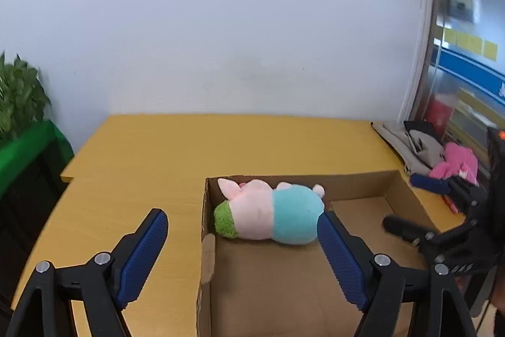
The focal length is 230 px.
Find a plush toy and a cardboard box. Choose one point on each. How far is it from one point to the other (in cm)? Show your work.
Plush toy: pixel (284, 214), depth ≈ 35.1 cm
Cardboard box: pixel (274, 310), depth ≈ 28.2 cm
Offset across the image ≈ 14.2 cm
Depth offset = 35.1 - 28.2 = 6.9 cm
Straight-line distance = √(offset across the image² + depth offset²) = √(14.2² + 6.9²) = 15.8 cm
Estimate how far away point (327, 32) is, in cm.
73.2
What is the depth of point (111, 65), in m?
0.727
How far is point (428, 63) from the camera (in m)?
0.760
